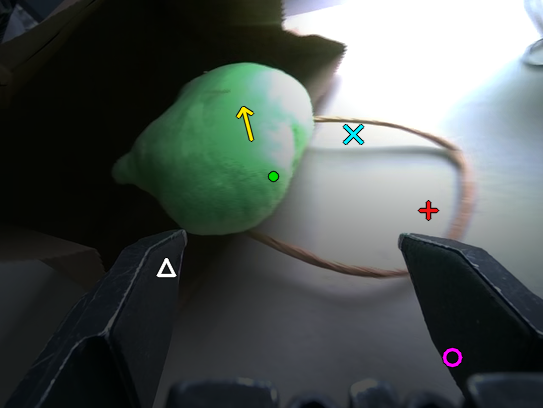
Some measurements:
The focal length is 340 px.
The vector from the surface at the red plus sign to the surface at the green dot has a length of 2.8 inches.
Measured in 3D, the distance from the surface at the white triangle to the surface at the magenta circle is 2.8 inches.
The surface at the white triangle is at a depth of 3.3 inches.
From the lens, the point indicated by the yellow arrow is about 5.6 inches away.
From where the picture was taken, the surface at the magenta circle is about 3.0 inches away.
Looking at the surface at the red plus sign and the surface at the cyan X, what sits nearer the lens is the surface at the red plus sign.
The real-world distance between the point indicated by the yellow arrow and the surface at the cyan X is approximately 3.1 inches.
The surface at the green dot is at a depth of 5.3 inches.
